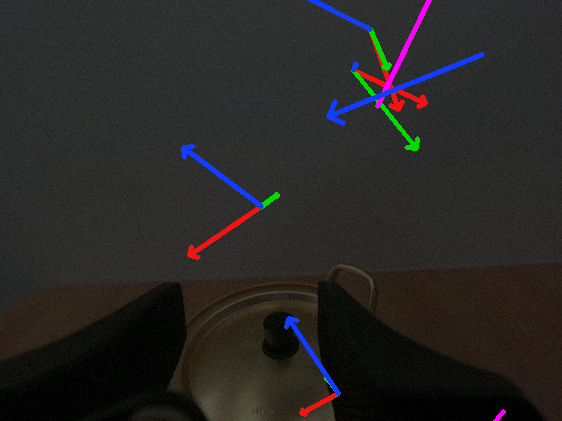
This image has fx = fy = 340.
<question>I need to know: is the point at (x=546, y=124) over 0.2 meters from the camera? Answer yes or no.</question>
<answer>yes</answer>
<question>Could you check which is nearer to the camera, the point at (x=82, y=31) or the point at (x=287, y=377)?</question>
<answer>point at (x=287, y=377)</answer>
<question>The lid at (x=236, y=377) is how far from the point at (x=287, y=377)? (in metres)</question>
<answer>0.035</answer>
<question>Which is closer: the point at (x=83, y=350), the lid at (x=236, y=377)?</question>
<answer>point at (x=83, y=350)</answer>
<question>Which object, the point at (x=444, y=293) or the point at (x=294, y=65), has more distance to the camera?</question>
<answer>point at (x=444, y=293)</answer>
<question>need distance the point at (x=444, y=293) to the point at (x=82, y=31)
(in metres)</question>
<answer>0.497</answer>
